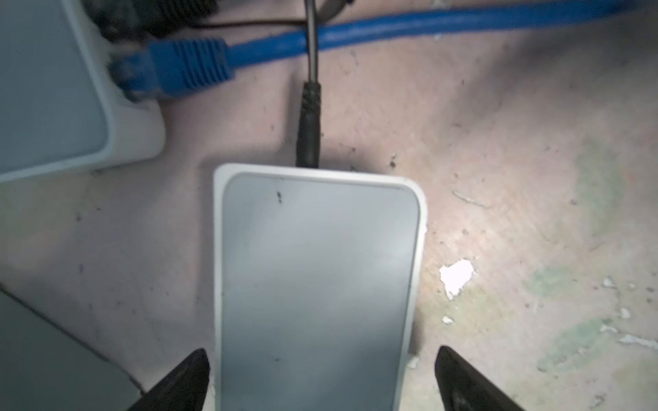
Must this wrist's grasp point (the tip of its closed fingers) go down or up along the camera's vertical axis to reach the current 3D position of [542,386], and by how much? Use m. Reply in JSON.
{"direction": "down", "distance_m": 0.020}

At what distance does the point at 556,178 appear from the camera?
9.3 cm

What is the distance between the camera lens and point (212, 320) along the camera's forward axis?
108mm

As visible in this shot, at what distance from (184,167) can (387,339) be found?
0.10 meters

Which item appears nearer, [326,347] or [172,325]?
[326,347]

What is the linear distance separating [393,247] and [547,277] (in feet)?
0.26

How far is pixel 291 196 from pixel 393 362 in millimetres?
66

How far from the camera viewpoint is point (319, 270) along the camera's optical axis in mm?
79

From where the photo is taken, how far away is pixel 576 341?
104 millimetres

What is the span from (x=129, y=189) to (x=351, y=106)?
9.9cm

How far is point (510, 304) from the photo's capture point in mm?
102

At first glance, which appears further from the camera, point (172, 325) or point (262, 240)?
point (172, 325)

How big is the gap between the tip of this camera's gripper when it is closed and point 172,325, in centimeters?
7.1

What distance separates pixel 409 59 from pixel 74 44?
0.343 ft

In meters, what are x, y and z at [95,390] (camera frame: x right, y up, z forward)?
(-0.100, -0.068, 0.102)

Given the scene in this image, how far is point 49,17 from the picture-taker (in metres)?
0.06

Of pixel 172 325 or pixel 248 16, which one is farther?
pixel 172 325

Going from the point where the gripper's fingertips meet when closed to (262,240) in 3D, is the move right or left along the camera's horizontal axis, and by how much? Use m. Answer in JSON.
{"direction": "left", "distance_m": 0.019}

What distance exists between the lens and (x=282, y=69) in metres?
0.09

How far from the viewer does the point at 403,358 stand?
3.27 inches

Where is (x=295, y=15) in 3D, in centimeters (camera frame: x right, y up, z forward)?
(-0.9, 7.2, 8.5)

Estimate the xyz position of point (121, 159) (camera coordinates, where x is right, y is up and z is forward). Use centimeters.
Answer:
(-6.4, 2.0, 7.5)

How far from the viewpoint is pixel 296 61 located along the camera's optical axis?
0.09 m

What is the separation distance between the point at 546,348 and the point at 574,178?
0.07m

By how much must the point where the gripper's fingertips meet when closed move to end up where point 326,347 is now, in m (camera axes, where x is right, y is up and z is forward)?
(0.003, 0.009, -0.011)
